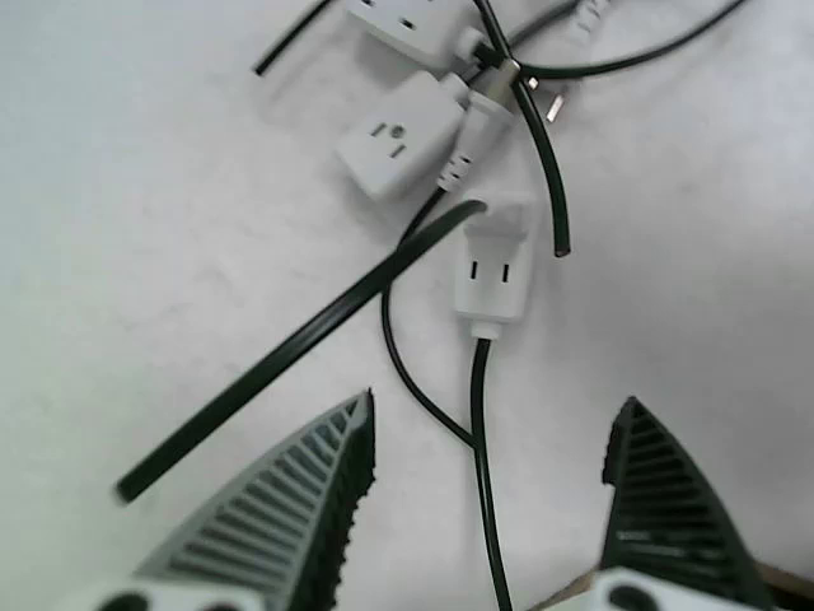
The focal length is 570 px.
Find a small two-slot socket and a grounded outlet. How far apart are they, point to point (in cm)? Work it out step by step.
Small two-slot socket: pixel (495, 261), depth: about 23.0 cm
Grounded outlet: pixel (401, 134), depth: about 22.6 cm
Offset in the image plane: about 6.2 cm
Depth offset = 23.0 - 22.6 = 0.4 cm
Straight-line distance = sqrt(offset in the image plane^2 + depth offset^2) = sqrt(6.2^2 + 0.4^2) = 6.2 cm
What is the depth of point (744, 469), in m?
0.209
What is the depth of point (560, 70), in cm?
21.7
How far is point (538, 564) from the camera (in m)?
0.226
